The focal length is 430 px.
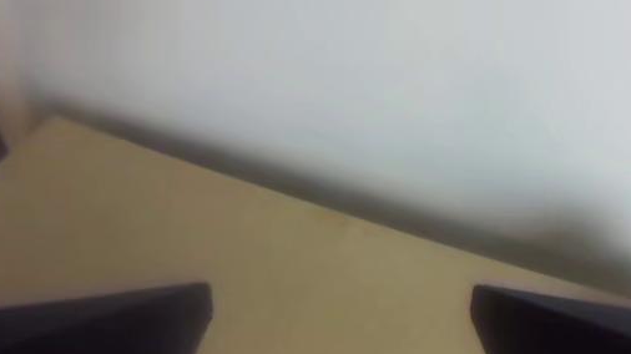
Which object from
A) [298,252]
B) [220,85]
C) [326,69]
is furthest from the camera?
[220,85]

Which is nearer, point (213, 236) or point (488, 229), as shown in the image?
point (213, 236)

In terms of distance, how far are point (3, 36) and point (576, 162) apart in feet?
4.479

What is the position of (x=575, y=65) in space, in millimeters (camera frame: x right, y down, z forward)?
(287, -127, 403)

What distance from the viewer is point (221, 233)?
0.506 metres

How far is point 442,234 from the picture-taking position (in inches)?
25.62

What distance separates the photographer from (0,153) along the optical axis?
145.1cm

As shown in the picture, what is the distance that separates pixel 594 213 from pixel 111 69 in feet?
2.891

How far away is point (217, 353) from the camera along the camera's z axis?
386 millimetres

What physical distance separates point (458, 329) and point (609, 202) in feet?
0.950

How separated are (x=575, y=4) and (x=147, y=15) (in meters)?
0.623

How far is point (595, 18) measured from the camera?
360mm

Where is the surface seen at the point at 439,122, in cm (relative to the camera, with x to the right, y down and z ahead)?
(15.9, -7.1, 53.4)

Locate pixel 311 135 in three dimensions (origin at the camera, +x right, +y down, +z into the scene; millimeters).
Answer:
(-7, -63, 643)

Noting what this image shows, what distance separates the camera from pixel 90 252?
0.481 meters

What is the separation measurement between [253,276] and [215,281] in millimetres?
43

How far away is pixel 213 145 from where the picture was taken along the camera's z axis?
760 mm

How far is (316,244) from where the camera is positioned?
19.28 inches

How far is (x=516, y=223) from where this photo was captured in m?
0.572

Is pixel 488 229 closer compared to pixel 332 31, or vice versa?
pixel 332 31

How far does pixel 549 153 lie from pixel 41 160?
0.777 metres

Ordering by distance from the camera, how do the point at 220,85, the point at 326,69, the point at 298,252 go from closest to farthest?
1. the point at 298,252
2. the point at 326,69
3. the point at 220,85
